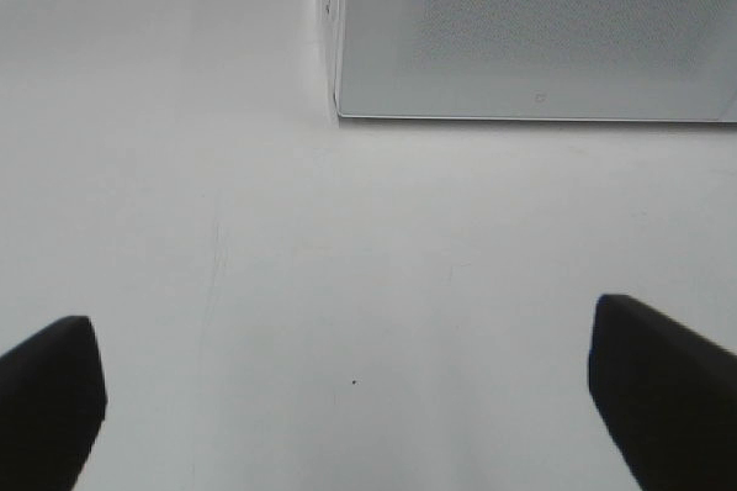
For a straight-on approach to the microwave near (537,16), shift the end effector 0.14 m to the right and 0.04 m up.
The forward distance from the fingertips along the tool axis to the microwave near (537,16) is 0.35 m.
